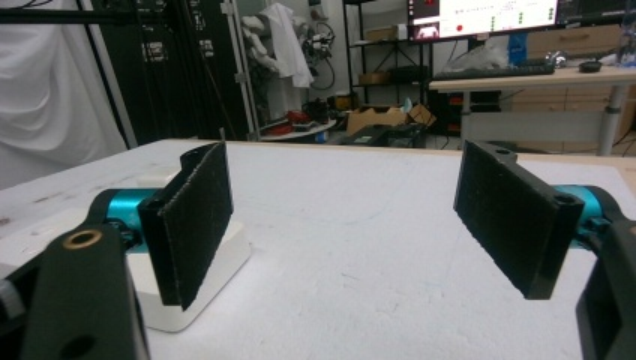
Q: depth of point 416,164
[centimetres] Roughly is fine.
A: 41 centimetres.
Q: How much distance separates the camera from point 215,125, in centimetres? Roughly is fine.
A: 159 centimetres.
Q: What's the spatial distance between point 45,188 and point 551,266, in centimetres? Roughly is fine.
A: 64 centimetres.
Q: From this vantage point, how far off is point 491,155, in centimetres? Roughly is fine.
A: 9 centimetres.
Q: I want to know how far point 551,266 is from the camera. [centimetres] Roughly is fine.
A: 7 centimetres.
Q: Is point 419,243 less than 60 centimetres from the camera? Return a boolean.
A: True
